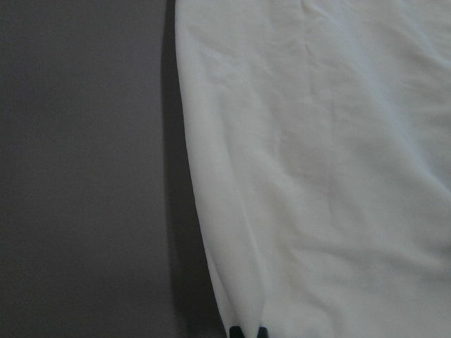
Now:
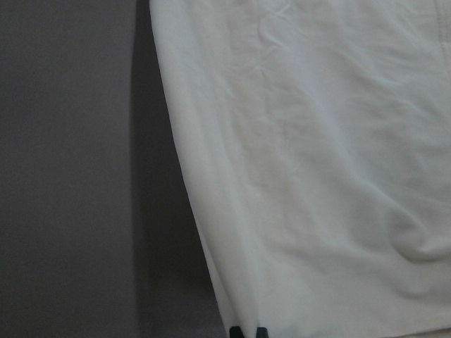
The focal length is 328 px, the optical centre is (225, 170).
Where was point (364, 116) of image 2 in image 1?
[422, 100]
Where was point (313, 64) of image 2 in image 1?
[363, 40]
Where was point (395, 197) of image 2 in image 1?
out of view
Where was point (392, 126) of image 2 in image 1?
out of view
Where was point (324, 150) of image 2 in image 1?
[378, 136]
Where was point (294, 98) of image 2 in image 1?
[343, 76]
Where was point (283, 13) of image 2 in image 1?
out of view
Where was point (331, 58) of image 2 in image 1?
[383, 34]
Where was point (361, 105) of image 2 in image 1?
[418, 87]
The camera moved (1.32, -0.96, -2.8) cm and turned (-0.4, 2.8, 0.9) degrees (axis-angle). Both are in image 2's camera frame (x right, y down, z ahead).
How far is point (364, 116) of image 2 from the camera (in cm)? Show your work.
In image 1: (422, 100)
Lens distortion: small
Corrected for the turn = (422, 100) rotated by (0.4, -2.8, -0.9) degrees = (400, 97)
Parallax in x = 400 - 364 = 36 px
Pixels from centre = 400 - 225 = 175 px
Depth = (focal length * move right - pixels from centre * move ahead) / parallax = (328 * 1.32 - 175 * (-2.8)) / 36 = (432.96 - (-490)) / 36 = 922.96 / 36 = 25.6 cm
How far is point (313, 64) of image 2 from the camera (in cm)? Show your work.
In image 1: (363, 40)
Lens distortion: small
Corrected for the turn = (363, 40) rotated by (0.4, -2.8, -0.9) degrees = (343, 38)
Parallax in x = 343 - 313 = 30 px
Pixels from centre = 343 - 225 = 118 px
Depth = (focal length * move right - pixels from centre * move ahead) / parallax = (328 * 1.32 - 118 * (-2.8)) / 30 = (432.96 - (-330.4)) / 30 = 763.36 / 30 = 25.4 cm
